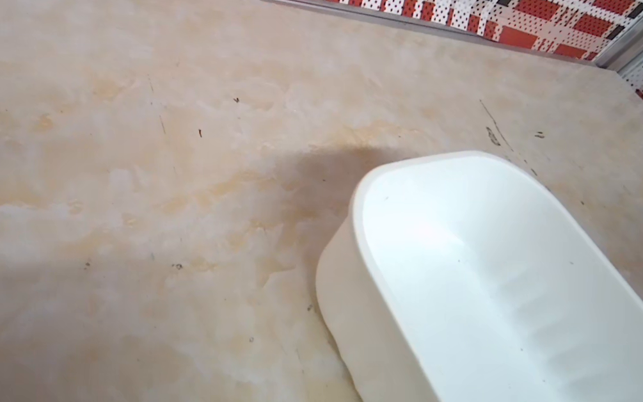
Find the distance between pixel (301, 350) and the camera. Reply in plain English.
Seen from the camera, pixel (301, 350) lies at a depth of 24.0cm.
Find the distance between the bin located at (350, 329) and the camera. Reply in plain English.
Seen from the camera, the bin located at (350, 329) lies at a depth of 23.0cm.
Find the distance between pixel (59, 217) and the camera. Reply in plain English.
Seen from the camera, pixel (59, 217) lies at a depth of 20.8cm.
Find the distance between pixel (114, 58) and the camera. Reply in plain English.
Seen from the camera, pixel (114, 58) lies at a depth of 29.4cm.
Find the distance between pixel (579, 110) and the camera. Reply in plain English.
Seen from the camera, pixel (579, 110) lies at a depth of 61.8cm.
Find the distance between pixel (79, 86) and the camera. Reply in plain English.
Seen from the camera, pixel (79, 86) lies at a depth of 26.3cm.
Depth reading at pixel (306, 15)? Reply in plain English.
The camera sees pixel (306, 15) at a depth of 46.8cm.
